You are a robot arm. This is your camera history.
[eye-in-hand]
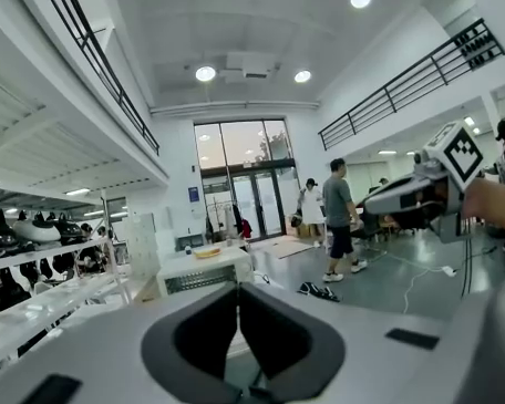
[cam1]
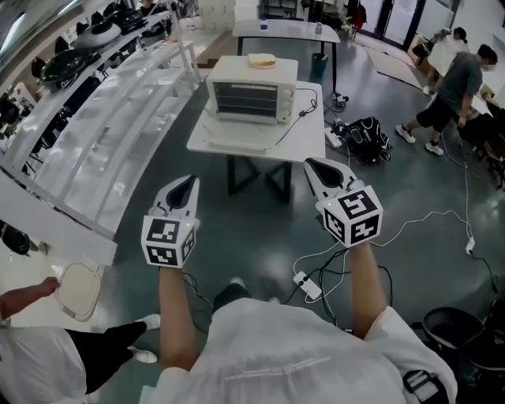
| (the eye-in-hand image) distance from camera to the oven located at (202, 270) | 2 feet |
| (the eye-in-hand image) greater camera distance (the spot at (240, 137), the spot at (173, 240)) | the spot at (240, 137) |
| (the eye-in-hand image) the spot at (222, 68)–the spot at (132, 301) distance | 20 feet |
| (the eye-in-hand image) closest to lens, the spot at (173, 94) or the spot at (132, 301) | the spot at (132, 301) |
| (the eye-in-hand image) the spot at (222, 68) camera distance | 14 feet |
